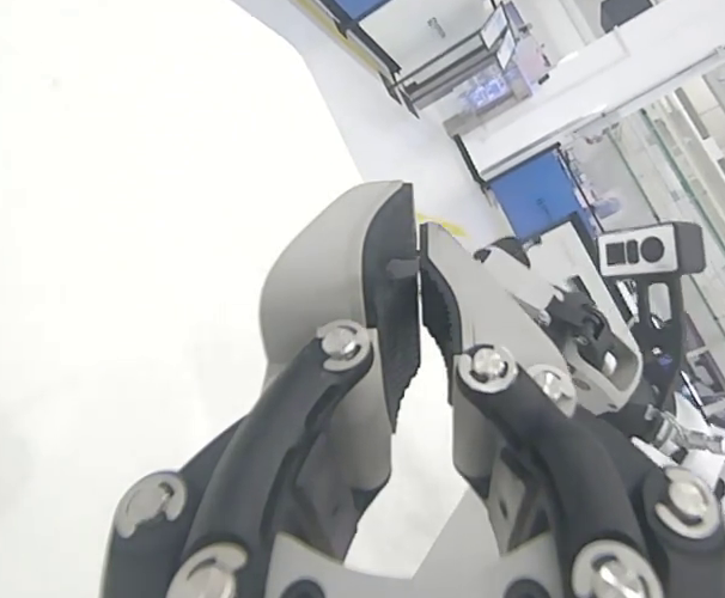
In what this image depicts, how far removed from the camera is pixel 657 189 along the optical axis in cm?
445.9

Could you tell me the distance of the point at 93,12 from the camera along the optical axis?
369 mm

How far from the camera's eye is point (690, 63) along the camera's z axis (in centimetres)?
255.6

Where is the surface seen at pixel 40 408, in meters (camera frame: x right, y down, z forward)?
(-0.130, 0.043, 0.241)

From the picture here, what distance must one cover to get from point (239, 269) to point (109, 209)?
0.353ft

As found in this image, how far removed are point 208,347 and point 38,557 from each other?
14.5 cm

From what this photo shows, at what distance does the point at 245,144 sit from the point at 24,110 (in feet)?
0.70

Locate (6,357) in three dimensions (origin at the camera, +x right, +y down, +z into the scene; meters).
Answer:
(-0.143, 0.022, 0.237)

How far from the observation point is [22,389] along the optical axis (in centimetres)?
23.8

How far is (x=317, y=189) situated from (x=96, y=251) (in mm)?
310

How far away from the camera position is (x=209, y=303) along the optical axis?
0.36 meters

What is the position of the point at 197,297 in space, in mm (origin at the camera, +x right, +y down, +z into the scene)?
(-101, -2, 354)

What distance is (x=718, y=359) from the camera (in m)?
4.58

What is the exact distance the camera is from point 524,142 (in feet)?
10.93

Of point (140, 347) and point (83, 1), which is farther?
point (83, 1)

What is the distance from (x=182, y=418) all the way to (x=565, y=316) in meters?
0.21

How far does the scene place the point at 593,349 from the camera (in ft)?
1.02

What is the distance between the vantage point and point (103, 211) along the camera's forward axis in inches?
12.34

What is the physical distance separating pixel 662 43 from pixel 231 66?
2913 millimetres
